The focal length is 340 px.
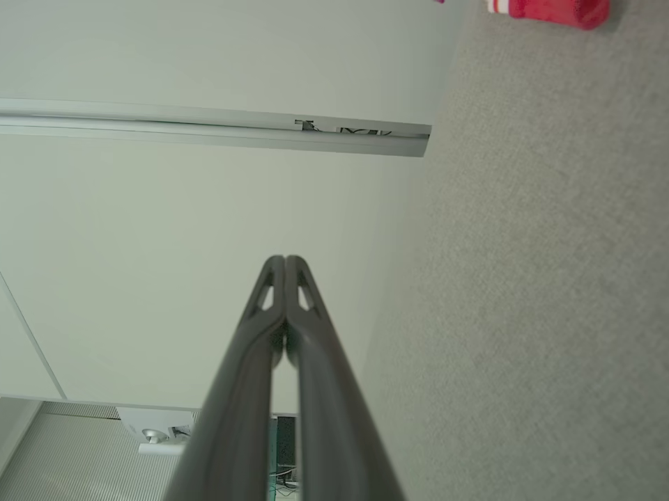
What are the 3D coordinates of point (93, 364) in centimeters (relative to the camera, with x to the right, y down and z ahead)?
(-78.2, 37.2, 101.0)

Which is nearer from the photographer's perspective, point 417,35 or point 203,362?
point 417,35

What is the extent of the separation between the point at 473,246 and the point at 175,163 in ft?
2.026

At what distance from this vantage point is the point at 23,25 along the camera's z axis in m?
0.499

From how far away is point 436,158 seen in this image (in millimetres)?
364

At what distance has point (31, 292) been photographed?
82.2cm

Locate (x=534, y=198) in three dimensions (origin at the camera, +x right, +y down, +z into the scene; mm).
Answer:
(113, -30, 209)

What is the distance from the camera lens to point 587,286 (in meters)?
0.172

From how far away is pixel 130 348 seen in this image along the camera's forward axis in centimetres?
97.6

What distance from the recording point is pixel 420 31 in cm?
57.6

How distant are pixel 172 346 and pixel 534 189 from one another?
104.3 centimetres

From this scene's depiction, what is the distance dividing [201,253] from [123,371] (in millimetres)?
584

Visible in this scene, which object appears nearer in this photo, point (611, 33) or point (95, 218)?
point (611, 33)

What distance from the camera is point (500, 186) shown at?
24.3 cm

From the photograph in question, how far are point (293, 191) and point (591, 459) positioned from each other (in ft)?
2.112

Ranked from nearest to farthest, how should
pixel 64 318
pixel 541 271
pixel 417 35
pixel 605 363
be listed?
pixel 605 363, pixel 541 271, pixel 417 35, pixel 64 318

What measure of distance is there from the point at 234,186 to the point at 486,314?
1.955ft

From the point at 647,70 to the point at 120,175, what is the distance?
0.792m

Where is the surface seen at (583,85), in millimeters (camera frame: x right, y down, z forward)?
(123, -82, 180)

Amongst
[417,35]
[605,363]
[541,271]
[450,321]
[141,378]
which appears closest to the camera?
[605,363]

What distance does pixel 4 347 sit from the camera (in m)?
0.926

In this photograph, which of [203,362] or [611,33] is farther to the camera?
[203,362]

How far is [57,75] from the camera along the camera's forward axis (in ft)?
1.812
